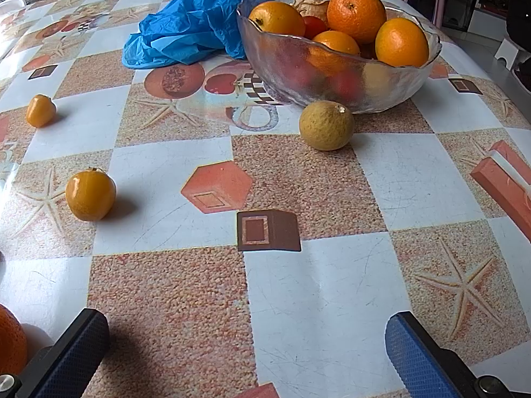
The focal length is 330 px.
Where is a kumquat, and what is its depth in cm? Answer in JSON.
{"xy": [40, 110], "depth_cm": 18.0}
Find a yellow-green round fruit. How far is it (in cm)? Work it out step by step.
Pixel: (326, 125)
Opposite edges: (326, 100), (326, 151)
Size in the image = 151 − 100 = 51 px
Real size ≈ 2.5 cm
Distance from the camera = focal length × real size ÷ size in the image = 330 × 2.5 ÷ 51 = 16.2 cm
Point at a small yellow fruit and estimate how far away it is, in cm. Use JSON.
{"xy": [90, 194], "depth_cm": 13.1}
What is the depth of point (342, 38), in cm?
17.3
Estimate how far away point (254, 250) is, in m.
0.136
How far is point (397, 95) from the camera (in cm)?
16.2
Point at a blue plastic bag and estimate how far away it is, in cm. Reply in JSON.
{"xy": [189, 25], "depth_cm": 21.1}
